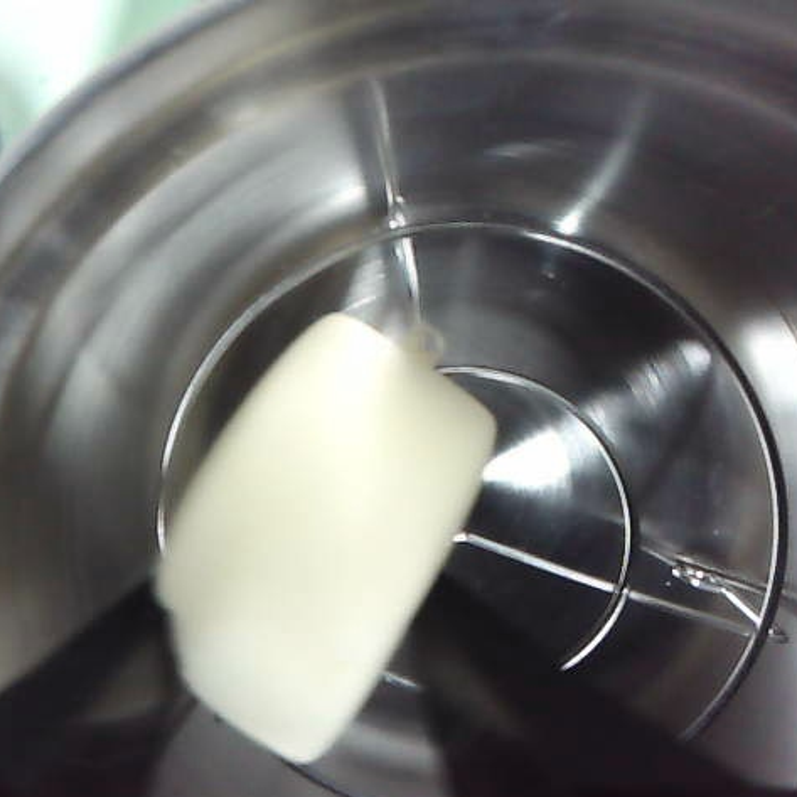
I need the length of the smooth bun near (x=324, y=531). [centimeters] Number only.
7.0
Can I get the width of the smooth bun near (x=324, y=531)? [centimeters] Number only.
3.6
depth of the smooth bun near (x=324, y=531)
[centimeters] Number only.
9.9
